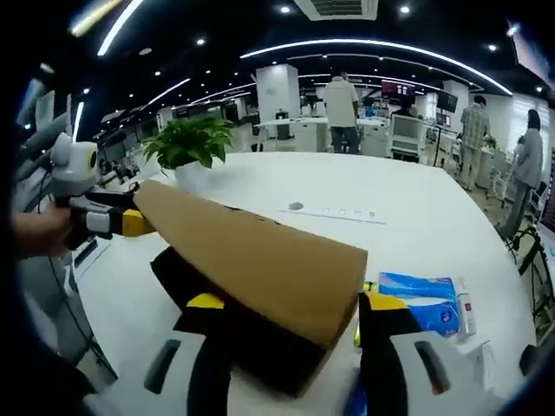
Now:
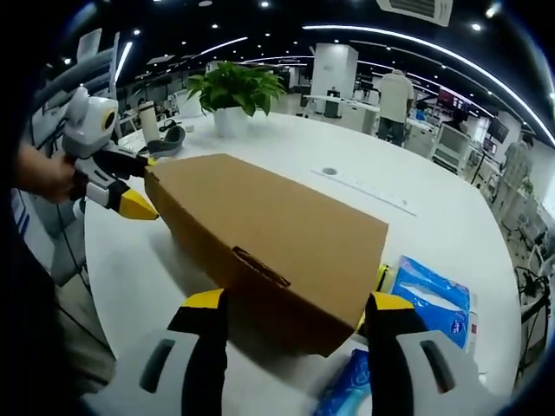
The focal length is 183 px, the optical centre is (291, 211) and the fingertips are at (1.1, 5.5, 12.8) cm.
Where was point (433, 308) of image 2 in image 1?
[418, 308]
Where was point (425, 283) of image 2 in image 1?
[406, 291]
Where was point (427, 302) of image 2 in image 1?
[412, 305]
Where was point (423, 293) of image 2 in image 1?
[406, 299]
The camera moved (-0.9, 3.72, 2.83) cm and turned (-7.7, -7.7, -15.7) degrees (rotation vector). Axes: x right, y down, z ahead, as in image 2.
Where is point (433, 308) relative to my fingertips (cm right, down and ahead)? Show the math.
Same point in image 1: (418, 308)
Lens distortion: too large to triangulate
Depth by eye ~ 13.6 cm
Right of the camera ~ 15.7 cm
Down from the camera ~ 10.7 cm
Offset = (right, down, depth) - fingertips = (15.7, 10.7, 13.6) - (1.1, 5.5, 12.8) = (14.6, 5.2, 0.8) cm
Is that point where the fingertips would close? no
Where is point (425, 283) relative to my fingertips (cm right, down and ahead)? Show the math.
Same point in image 1: (406, 291)
Lens distortion: too large to triangulate
Depth by eye ~ 15.9 cm
Right of the camera ~ 15.5 cm
Down from the camera ~ 8.4 cm
Offset = (right, down, depth) - fingertips = (15.5, 8.4, 15.9) - (1.1, 5.5, 12.8) = (14.4, 2.9, 3.1) cm
Is that point where the fingertips would close? no
